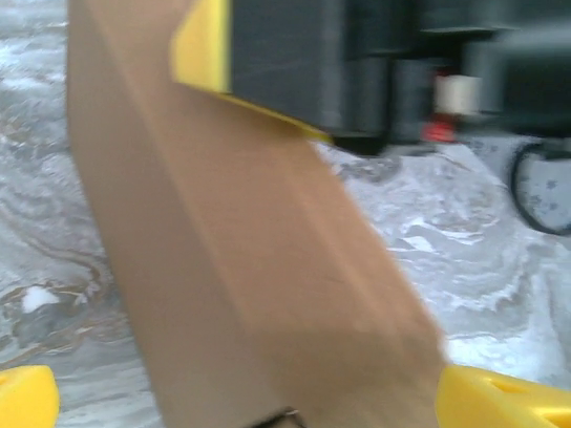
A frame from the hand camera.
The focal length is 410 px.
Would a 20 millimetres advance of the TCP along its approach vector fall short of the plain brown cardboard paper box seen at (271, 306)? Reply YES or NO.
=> YES.
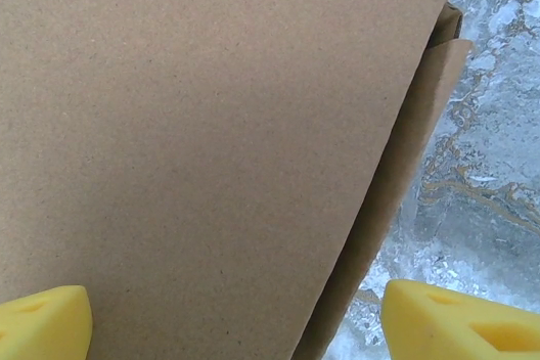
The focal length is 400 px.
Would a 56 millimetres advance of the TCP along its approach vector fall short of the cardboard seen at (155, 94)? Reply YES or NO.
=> NO.
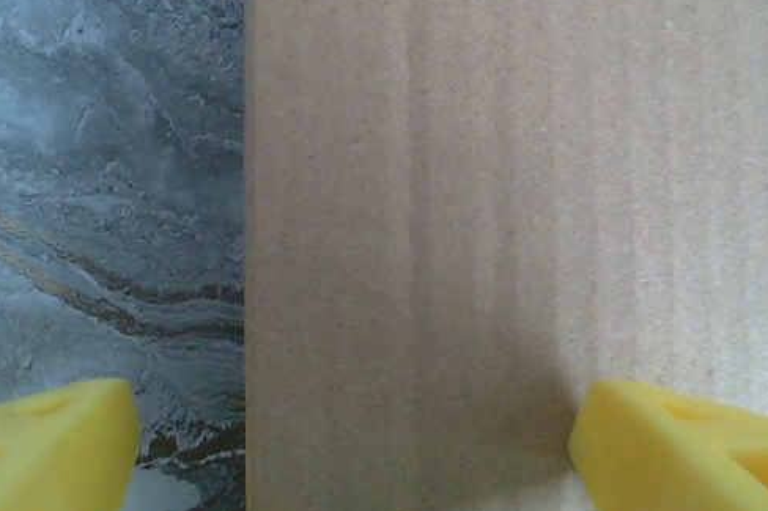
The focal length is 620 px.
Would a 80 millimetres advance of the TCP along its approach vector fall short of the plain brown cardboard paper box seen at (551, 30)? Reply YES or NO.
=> NO.
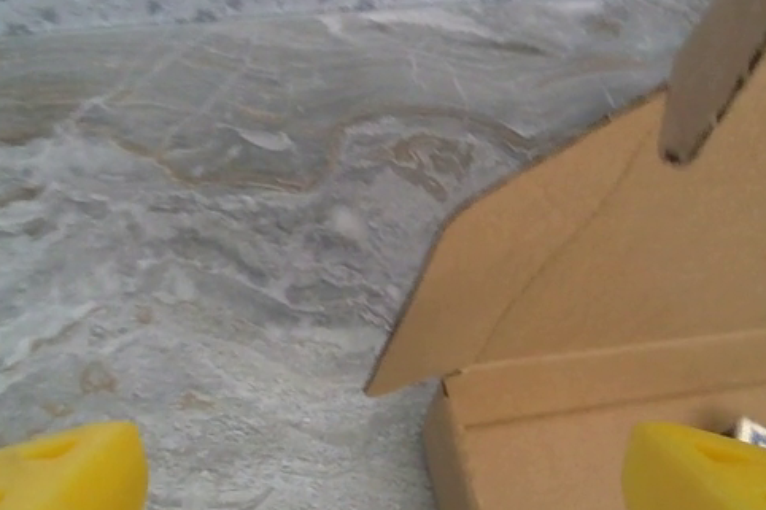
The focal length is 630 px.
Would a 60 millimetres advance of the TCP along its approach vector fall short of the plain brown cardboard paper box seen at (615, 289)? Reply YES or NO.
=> YES.
